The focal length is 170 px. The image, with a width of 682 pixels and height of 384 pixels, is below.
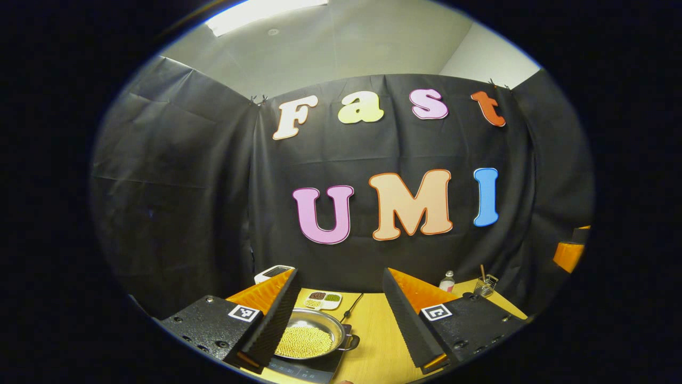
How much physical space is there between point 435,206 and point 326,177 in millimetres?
500

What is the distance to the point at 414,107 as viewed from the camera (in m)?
0.677

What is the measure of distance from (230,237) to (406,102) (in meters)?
1.198

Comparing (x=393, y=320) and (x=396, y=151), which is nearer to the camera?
(x=393, y=320)

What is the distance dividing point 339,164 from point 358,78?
63.6 cm

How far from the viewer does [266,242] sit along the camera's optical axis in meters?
0.845

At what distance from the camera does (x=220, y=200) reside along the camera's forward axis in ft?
2.354

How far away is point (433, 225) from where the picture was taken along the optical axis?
0.620 m

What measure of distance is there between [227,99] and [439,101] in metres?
1.224

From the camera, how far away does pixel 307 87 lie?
89.0cm

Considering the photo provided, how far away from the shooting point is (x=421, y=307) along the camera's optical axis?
74mm

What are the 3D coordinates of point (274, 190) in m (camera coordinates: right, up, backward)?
(-0.360, 0.029, -0.869)

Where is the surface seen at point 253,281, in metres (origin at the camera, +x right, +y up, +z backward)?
(-0.516, -0.578, -0.787)

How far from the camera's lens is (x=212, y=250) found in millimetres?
606

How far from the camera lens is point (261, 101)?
40.81 inches

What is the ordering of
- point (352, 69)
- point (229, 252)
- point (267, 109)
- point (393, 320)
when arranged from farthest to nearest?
1. point (267, 109)
2. point (352, 69)
3. point (229, 252)
4. point (393, 320)

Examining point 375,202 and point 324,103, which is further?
point 324,103

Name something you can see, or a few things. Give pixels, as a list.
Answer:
- pot [311,338]
- glass jar [483,287]
- induction cooktop [309,367]
- cable [348,311]
- worktop [373,341]
- loop handle [348,342]
